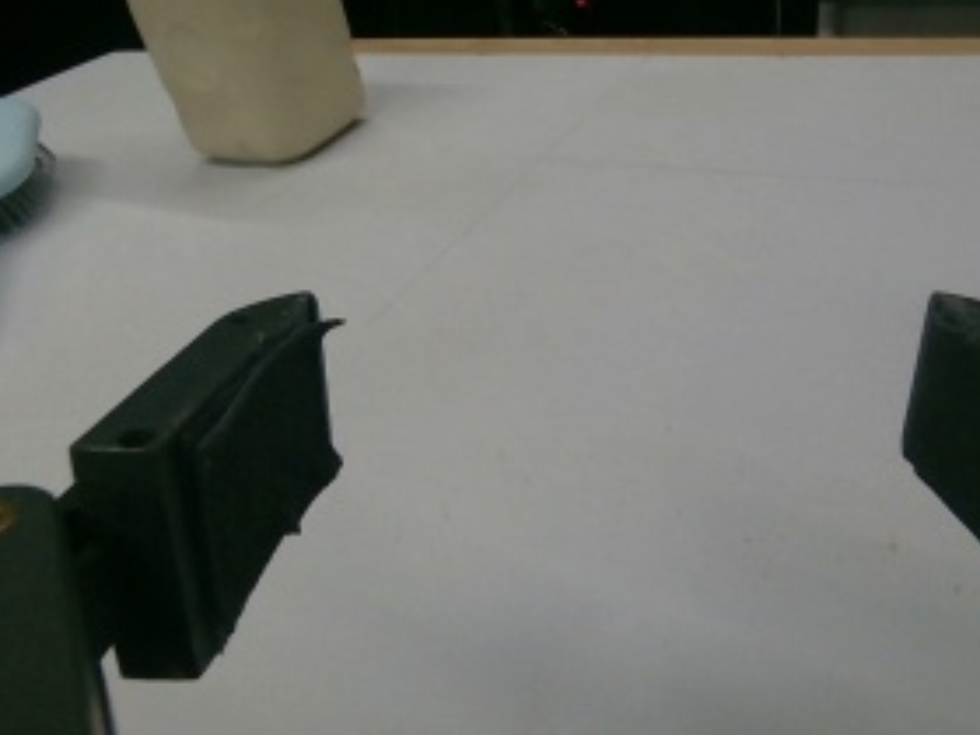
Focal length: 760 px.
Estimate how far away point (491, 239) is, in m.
0.30
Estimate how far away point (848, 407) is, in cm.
20.2
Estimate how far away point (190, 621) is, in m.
0.07
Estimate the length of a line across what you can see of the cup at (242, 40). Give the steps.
Physical size ≈ 9.6 cm
Edge pixels: (158, 69), (340, 8)
Size in the image = √((340 − 158)² + (69 − 8)²) = 192 px
